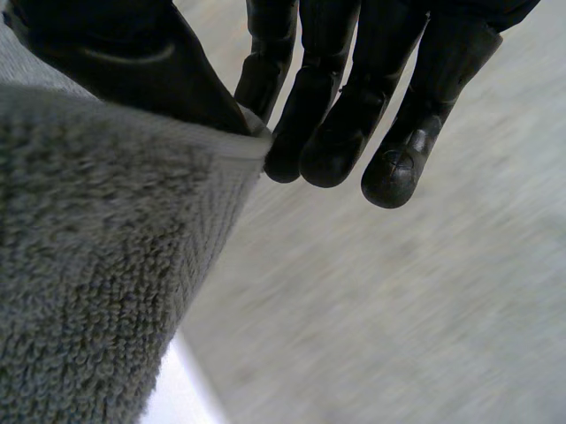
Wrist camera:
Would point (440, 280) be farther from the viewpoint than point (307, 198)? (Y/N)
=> N
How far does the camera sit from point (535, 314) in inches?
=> 17.7 in
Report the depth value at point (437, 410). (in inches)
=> 18.3 in
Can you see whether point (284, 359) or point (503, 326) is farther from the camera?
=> point (284, 359)
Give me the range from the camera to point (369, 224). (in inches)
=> 21.1 in
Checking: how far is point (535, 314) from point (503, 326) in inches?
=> 1.6 in
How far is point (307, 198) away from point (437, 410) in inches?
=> 13.8 in
